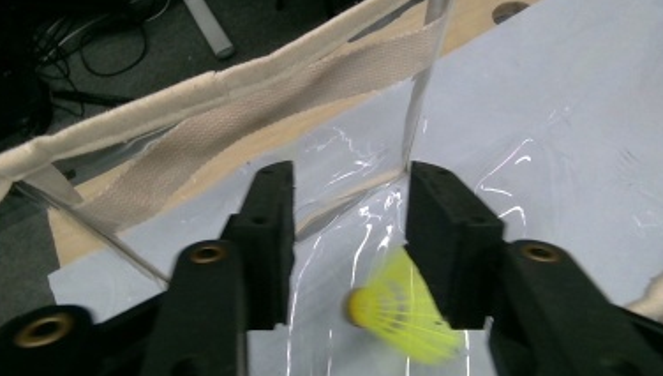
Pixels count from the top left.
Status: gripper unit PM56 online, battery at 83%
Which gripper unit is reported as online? Unit PM56
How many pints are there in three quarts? There are six pints in three quarts.
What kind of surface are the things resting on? A pale sheet over wood
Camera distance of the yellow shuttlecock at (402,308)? ~28.3 centimeters
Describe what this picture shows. Two black gripper fingers reach down towards a yellow shuttlecock, with a clear plastic bag or container with beige fabric trim and a strap around it. It rests on a pale sheet over a wooden surface. Dark cables and a grey floor can be seen in the upper left.
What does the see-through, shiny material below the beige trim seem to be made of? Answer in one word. Plastic
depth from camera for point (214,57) ~137.9 centimeters
